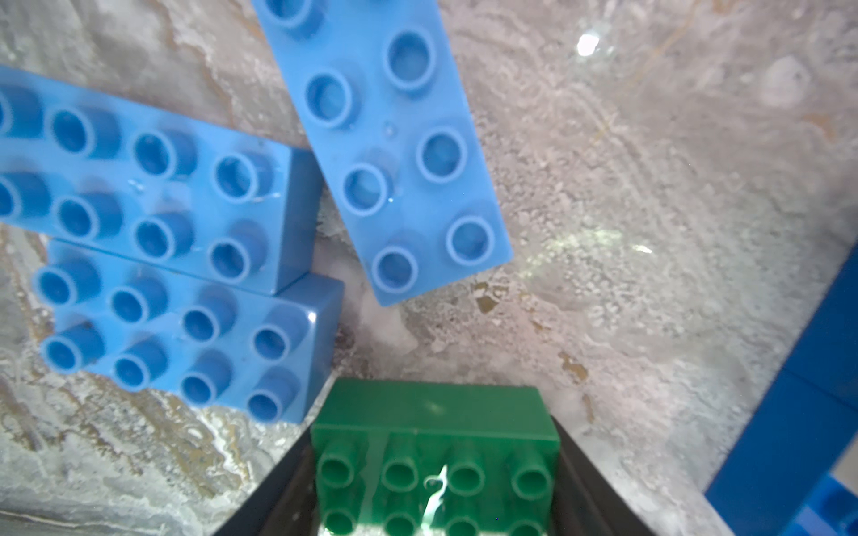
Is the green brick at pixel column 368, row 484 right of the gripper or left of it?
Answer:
Left
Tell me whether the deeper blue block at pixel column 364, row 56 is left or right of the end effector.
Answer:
Left
